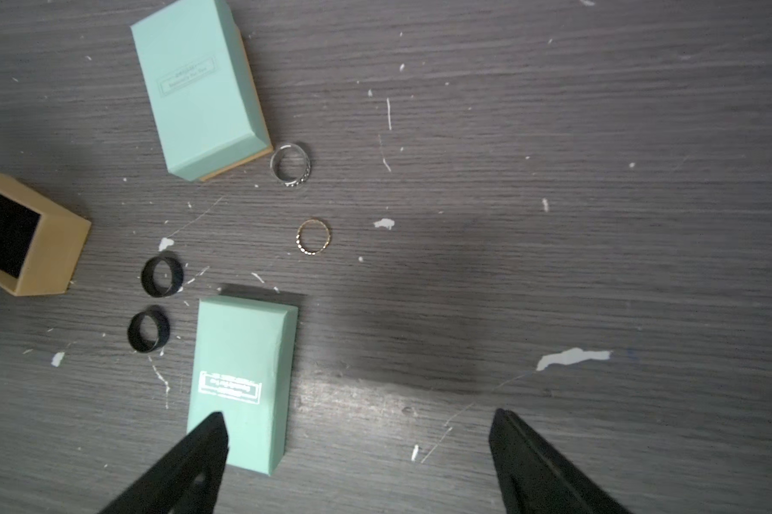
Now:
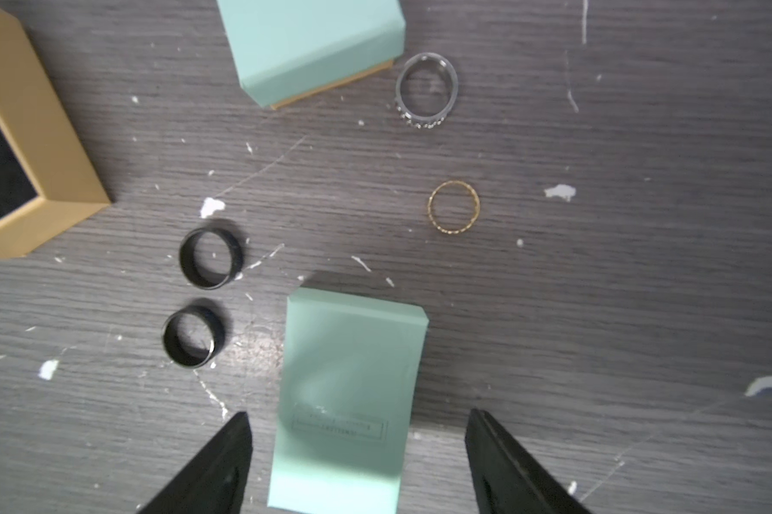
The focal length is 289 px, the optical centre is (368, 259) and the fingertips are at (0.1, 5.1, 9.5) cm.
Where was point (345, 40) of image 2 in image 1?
[224, 144]
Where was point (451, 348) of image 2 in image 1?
[319, 337]
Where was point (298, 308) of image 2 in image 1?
[204, 305]
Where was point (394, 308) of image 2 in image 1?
[269, 305]
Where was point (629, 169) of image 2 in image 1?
[428, 206]
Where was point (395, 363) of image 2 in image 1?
[265, 344]
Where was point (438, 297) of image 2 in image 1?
[308, 299]
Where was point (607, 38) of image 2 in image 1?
[404, 125]
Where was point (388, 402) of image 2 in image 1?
[260, 370]
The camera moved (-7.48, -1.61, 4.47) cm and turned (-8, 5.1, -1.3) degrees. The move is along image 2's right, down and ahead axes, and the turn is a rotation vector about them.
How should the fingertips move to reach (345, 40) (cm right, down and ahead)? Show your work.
Same point in image 1: (224, 144)
Lens distortion: small
Without the rotation = (224, 144) rotated by (8, -5.1, 1.3) degrees = (182, 82)
Disparity in x = 182 - 345 = -163 px
Pixels from centre = 182 - 368 = -186 px
Depth = (focal length * move right - pixels from centre * move ahead) / disparity = (289 * (-7.48) - (-186) * 4.47) / (-163) = (-2161.72 - (-831.42)) / (-163) = -1330.3 / (-163) = 8.2 cm
Right of the camera ~ -0.6 cm
Down from the camera ~ -5.8 cm
From the fingertips = (right, down, depth) - fingertips = (-0.6, -5.8, 8.2) - (0.1, 5.1, 9.5) = (-0.7, -10.9, -1.3) cm
Between the fingers? no
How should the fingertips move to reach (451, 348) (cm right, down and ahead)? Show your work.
Same point in image 1: (319, 337)
Lens distortion: small
Without the rotation = (319, 337) rotated by (8, -5.1, 1.3) degrees = (292, 295)
Disparity in x = 292 - 451 = -159 px
Pixels from centre = 292 - 368 = -76 px
Depth = (focal length * move right - pixels from centre * move ahead) / disparity = (289 * (-7.48) - (-76) * 4.47) / (-159) = (-2161.72 - (-339.72)) / (-159) = -1822 / (-159) = 11.5 cm
Right of the camera ~ 3.3 cm
Down from the camera ~ 3.3 cm
From the fingertips = (right, down, depth) - fingertips = (3.3, 3.3, 11.5) - (0.1, 5.1, 9.5) = (3.2, -1.8, 2.0) cm
Between the fingers? no
